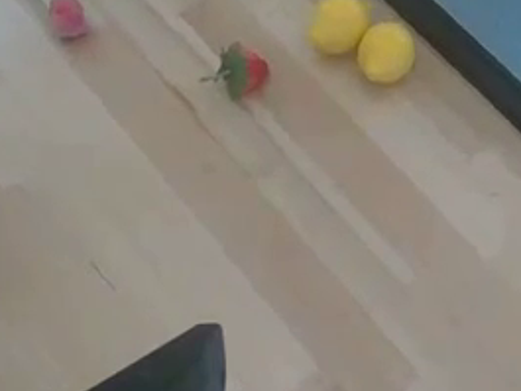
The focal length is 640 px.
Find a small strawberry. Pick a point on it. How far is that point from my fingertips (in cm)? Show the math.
Where the fingertips would meet: pixel (413, 360), depth ≈ 10.9 cm
Small strawberry: pixel (244, 67), depth ≈ 47.7 cm
Ahead = object depth - fingertip depth = 47.7 - 10.9 = 36.8 cm
Right of the fingertips ≈ -9.0 cm
Down from the fingertips ≈ -15.7 cm
Distance = sqrt(ahead^2 + right^2 + down^2) = sqrt(36.8^2 + (-9.0)^2 + (-15.7)^2) = 41.0 cm
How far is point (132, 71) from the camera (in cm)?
49.5
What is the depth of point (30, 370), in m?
0.40
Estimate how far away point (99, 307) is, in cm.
42.3
